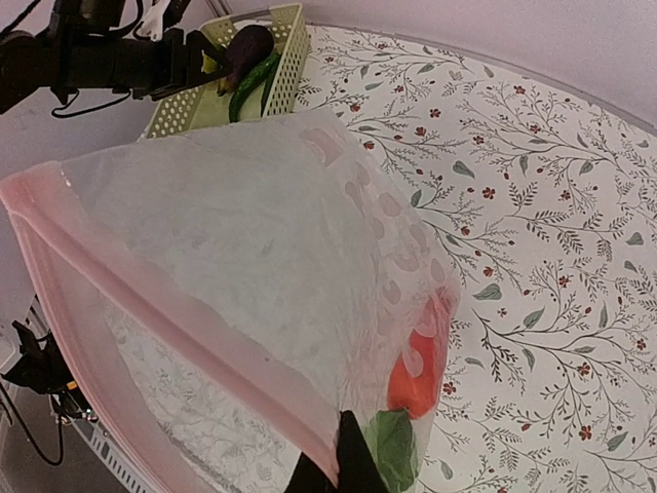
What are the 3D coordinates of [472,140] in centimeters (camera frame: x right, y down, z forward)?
(19.2, -14.0, 43.0)

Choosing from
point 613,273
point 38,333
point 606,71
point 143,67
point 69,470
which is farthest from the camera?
point 38,333

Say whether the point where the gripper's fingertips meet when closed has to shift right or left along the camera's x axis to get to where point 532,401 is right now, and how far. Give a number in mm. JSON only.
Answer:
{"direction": "right", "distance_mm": 220}

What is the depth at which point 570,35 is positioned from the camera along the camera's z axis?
35.7 cm

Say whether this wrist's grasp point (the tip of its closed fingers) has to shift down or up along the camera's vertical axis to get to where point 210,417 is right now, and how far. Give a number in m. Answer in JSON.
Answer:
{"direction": "down", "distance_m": 0.165}

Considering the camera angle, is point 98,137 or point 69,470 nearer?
point 69,470

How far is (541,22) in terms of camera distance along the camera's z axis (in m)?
0.368

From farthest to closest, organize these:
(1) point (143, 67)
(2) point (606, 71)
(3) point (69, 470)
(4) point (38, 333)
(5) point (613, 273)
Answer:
(4) point (38, 333)
(3) point (69, 470)
(2) point (606, 71)
(5) point (613, 273)
(1) point (143, 67)

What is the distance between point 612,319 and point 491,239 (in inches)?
7.32

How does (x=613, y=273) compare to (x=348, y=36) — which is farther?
(x=348, y=36)

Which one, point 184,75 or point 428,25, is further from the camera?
point 428,25

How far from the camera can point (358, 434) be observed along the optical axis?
76 millimetres

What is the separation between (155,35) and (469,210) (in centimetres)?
41.7

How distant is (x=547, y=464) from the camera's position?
0.282 metres

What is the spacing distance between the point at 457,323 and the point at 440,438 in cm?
12.9

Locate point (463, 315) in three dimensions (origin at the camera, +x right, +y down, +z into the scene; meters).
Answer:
(0.148, 0.079, 0.364)

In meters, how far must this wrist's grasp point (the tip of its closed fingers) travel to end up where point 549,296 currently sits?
0.355

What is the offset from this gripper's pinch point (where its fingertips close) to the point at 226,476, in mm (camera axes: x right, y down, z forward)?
(-130, 235, 264)

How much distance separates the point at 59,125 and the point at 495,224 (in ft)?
2.355

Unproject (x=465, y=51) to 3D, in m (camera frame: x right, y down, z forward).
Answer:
(0.222, -0.315, 0.484)

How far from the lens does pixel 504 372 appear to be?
0.332 m

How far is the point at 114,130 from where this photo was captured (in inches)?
23.11

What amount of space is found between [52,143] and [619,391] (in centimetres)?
93.0

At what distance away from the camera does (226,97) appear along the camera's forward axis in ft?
1.833

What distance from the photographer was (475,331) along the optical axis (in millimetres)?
354

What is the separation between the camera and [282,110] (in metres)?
0.478

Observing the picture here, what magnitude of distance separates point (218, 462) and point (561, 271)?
47.8 centimetres
